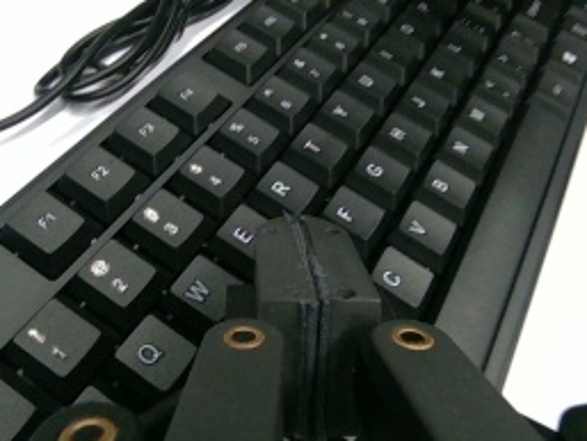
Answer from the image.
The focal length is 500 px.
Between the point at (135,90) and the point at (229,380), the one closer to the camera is the point at (229,380).
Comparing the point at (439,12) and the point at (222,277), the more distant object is the point at (439,12).
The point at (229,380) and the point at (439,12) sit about 19 centimetres from each other.
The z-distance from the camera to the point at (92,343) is 10 centimetres.
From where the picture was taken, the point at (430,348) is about 7 centimetres away.
